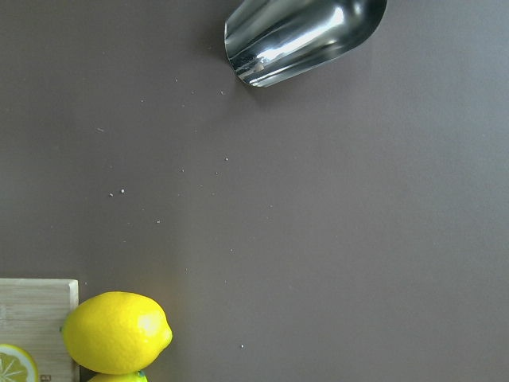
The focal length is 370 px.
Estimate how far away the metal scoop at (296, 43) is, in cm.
32.6
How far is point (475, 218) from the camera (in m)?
0.365
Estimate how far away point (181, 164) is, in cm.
35.2
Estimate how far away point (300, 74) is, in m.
0.353
